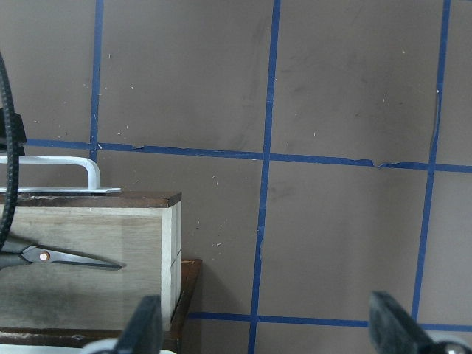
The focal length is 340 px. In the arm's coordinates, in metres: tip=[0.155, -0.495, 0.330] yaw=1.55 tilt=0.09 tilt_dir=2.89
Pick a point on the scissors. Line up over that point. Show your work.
Scissors: at (18, 252)
Spot straight below the gripper: (243, 215)
Gap right in the picture ≈ -0.207 m
Gap up in the picture ≈ -0.006 m
Picture right, in the arm's axes = (cos(yaw), sin(yaw)) = (cos(1.55), sin(1.55)) = (0.021, 1.000)
Picture up, in the arm's axes = (-sin(yaw), cos(yaw)) = (-1.000, 0.021)
Move = gap right × picture right + gap up × picture up = -0.207 × (0.021, 1.000) + (-0.006) × (-1.000, 0.021) = (0.002, -0.207) m
Target = tip + move = (0.155, -0.495) + (0.002, -0.207) = (0.157, -0.702) m
Length of the move = √(0.002² + (-0.207)²) = 0.207 m
Lined up before the move (within 0.02 m)? 0.207 ≥ 0.02, so no
